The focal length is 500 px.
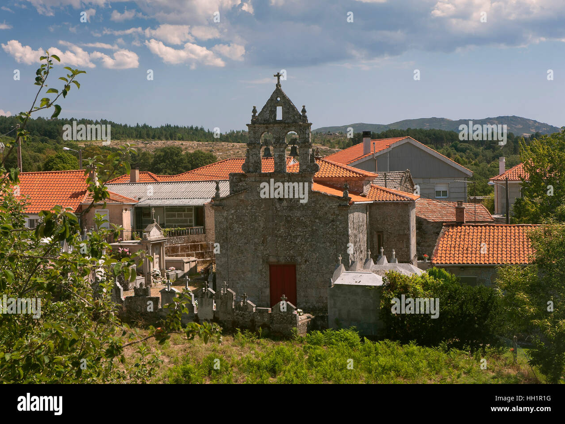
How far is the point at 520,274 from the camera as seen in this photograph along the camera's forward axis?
15.8m

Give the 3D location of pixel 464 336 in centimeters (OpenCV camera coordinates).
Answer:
(635, 433, 1761)

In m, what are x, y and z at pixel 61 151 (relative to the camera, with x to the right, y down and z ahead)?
(-28.26, -7.68, 64.65)

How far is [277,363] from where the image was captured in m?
15.8

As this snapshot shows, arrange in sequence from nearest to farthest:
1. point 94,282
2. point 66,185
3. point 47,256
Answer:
point 47,256, point 94,282, point 66,185

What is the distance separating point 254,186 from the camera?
901 inches

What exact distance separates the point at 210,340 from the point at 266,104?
411 inches

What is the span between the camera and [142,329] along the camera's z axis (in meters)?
20.0

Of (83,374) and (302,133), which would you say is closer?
(83,374)

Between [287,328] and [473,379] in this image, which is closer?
[473,379]

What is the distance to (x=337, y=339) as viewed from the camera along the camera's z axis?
17963 mm

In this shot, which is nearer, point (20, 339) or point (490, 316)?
point (20, 339)

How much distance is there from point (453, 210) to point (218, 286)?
54.3ft

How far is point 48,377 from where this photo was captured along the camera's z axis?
659 cm

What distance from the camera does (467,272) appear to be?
876 inches

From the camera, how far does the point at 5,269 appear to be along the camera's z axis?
5333 millimetres

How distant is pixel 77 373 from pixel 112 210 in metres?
28.6

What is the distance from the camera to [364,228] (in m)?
25.7

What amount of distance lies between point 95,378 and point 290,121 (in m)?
16.2

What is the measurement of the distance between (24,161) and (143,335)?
55.2 metres

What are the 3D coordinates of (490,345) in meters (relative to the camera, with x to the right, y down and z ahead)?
(7.28, 4.68, 17.63)

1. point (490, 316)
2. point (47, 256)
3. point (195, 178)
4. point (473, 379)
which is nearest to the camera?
point (47, 256)
